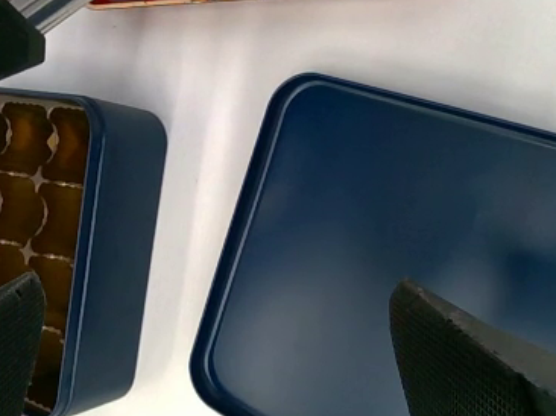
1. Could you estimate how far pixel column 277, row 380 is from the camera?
Roughly 312 mm.
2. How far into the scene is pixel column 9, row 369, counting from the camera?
Roughly 119 mm.
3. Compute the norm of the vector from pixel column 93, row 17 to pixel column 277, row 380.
Somewhere around 257 mm.
